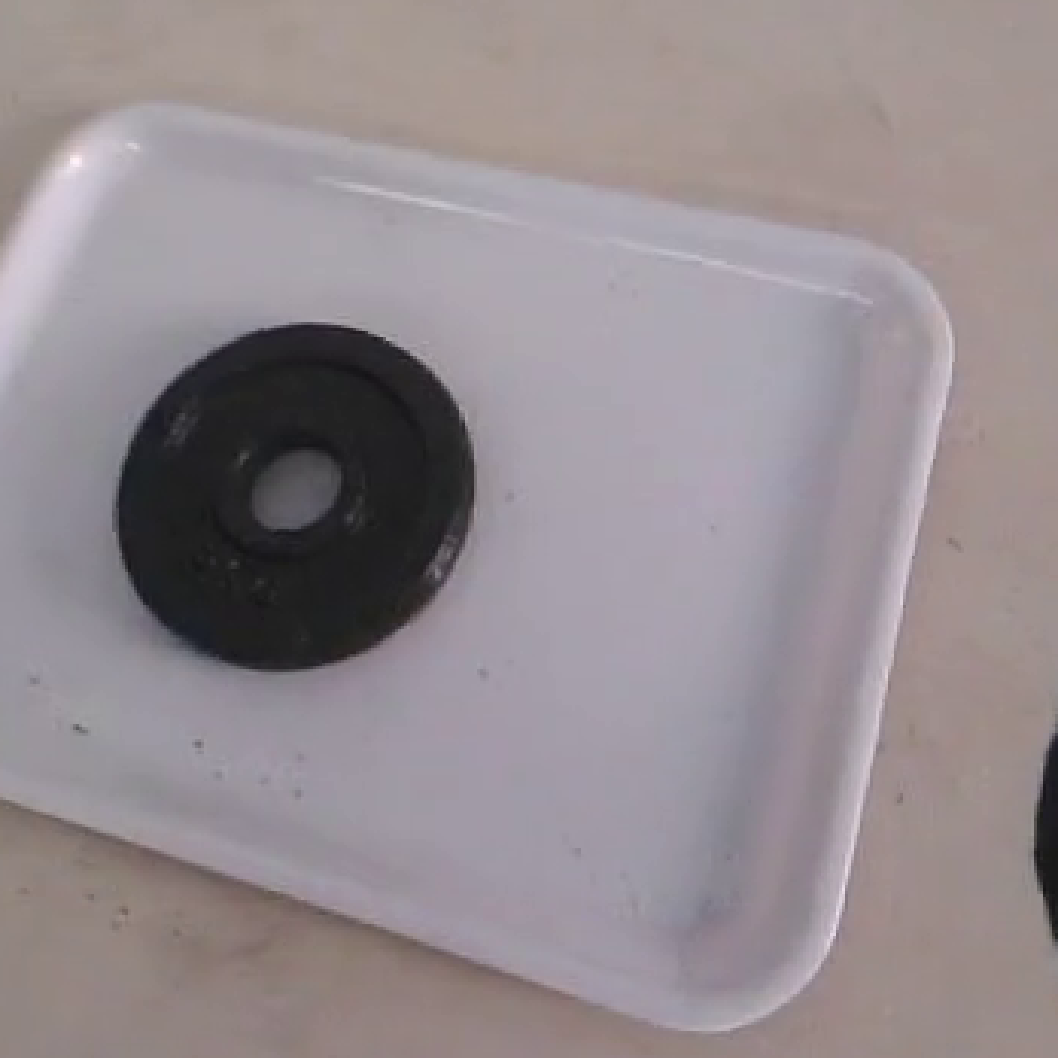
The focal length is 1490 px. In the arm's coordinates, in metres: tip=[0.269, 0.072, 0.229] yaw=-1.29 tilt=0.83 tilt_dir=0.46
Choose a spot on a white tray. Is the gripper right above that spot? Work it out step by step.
White tray: at (585, 782)
Going straight down, the gripper lands at: (627, 959)
Error right in the picture ≈ -0.008 m
Error up in the picture ≈ 0.037 m
Picture right, in the arm's axes = (cos(yaw), sin(yaw)) = (cos(-1.29), sin(-1.29)) = (0.277, -0.961)
Picture up, in the arm's axes = (-sin(yaw), cos(yaw)) = (0.961, 0.277)
Move = error right × picture right + error up × picture up = -0.008 × (0.277, -0.961) + 0.037 × (0.961, 0.277) = (0.033, 0.018) m
Target = tip + move = (0.269, 0.072) + (0.033, 0.018) = (0.302, 0.090) m
Length of the move = √(0.033² + 0.018²) = 0.038 m
Lined up (within 0.02 m)? 0.038 ≥ 0.02, so no
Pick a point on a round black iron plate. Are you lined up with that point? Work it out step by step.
Round black iron plate: at (259, 594)
Going straight down, the gripper lands at: (627, 959)
Error right in the picture ≈ -0.085 m
Error up in the picture ≈ 0.081 m
Picture right, in the arm's axes = (cos(yaw), sin(yaw)) = (cos(-1.29), sin(-1.29)) = (0.277, -0.961)
Picture up, in the arm's axes = (-sin(yaw), cos(yaw)) = (0.961, 0.277)
Move = error right × picture right + error up × picture up = -0.085 × (0.277, -0.961) + 0.081 × (0.961, 0.277) = (0.054, 0.104) m
Target = tip + move = (0.269, 0.072) + (0.054, 0.104) = (0.323, 0.176) m
Length of the move = √(0.054² + 0.104²) = 0.117 m
Lined up (within 0.02 m)? 0.117 ≥ 0.02, so no
